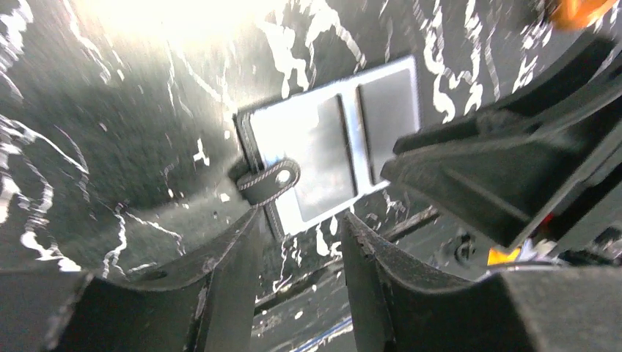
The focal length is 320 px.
<question>What's the 3D distance the surface at (348, 262) to the surface at (387, 261)? Answer in a sentence.</question>
<answer>The real-world distance between the surface at (348, 262) and the surface at (387, 261) is approximately 1.6 in.</answer>
<question>How far is the surface at (535, 63) away from the surface at (92, 38)? Answer in a sentence.</question>
<answer>Between the surface at (535, 63) and the surface at (92, 38), the distance is 15.9 in.</answer>
<question>Find the depth of the surface at (496, 255). Answer in a sentence.</question>
<answer>The image puts the surface at (496, 255) at a depth of 16.3 in.</answer>
<question>How distant is the surface at (185, 171) from the surface at (386, 251)? Answer in a sentence.</question>
<answer>The surface at (386, 251) and the surface at (185, 171) sit about 5.8 in from each other.</answer>
<question>What's the range from the camera to the surface at (386, 251)? Answer in a sentence.</question>
<answer>From the lens, the surface at (386, 251) is about 3.7 in away.</answer>
